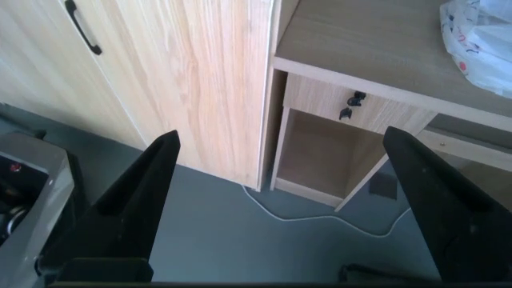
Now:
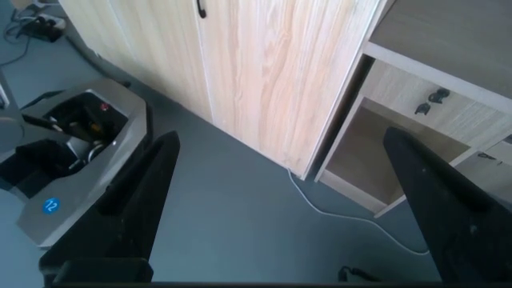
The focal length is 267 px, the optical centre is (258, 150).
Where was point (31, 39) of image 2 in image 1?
out of view
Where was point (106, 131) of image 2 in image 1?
[25, 193]
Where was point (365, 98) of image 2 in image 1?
[291, 109]
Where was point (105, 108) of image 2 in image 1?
[17, 169]
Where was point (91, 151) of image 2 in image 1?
[10, 222]
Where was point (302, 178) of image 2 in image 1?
[258, 190]
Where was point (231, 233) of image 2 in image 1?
[194, 266]
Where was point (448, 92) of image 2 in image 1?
[363, 94]
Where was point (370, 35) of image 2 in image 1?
[275, 51]
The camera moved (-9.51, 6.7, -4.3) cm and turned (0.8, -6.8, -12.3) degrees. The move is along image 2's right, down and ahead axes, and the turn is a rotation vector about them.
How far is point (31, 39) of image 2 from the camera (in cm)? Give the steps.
Same point in image 1: out of view, so can't triangulate
Estimated depth ≈ 138.4 cm
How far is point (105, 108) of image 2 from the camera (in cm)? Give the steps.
Same point in image 1: (17, 169)
Lens distortion: small
Without the rotation = (17, 169) rotated by (-0.8, 6.8, 12.3) degrees = (70, 127)
Disparity in x = 70 − 105 = -35 px
Pixels from centre = 70 − 258 = -188 px
Depth = (focal length × move right − pixels from centre × move ahead) ÷ disparity = (267 × (-9.51) − (-188) × (-4.3)) ÷ (-35) = (-2539.17 − 808.4) ÷ (-35) = -3347.57 ÷ (-35) = 95.6 cm
